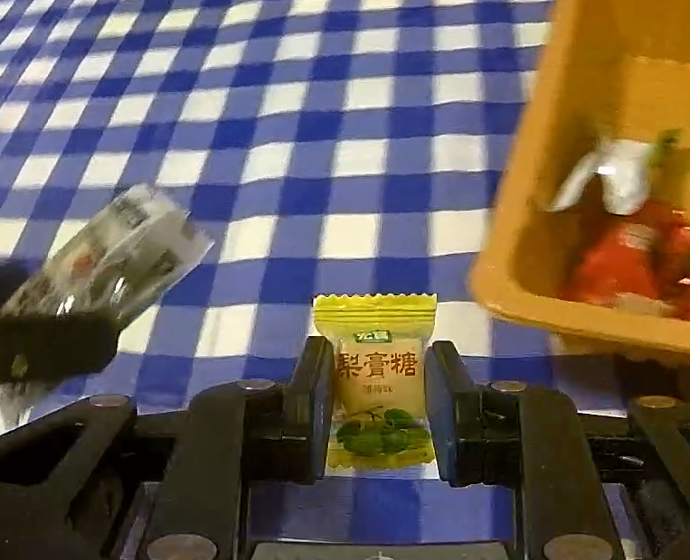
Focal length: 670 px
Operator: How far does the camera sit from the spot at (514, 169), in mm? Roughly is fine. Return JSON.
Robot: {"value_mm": 265}
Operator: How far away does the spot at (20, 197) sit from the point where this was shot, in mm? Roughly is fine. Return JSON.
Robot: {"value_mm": 403}
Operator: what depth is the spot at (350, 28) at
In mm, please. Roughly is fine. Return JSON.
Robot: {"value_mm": 448}
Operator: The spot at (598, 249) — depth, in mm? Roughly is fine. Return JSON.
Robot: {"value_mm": 285}
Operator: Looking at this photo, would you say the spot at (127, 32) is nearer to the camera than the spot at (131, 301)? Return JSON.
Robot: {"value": false}
